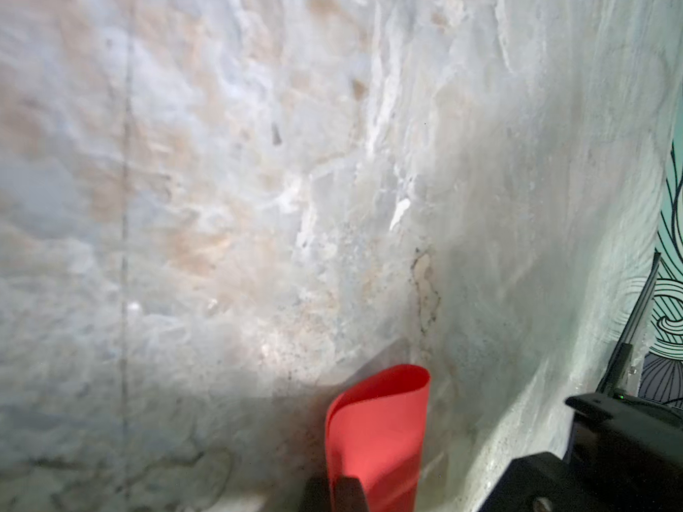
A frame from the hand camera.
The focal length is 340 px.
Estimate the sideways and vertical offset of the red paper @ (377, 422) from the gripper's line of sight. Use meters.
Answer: Right 0.014 metres and up 0.008 metres.
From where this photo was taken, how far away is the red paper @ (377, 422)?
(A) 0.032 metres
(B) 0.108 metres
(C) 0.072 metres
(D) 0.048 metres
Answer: (B)
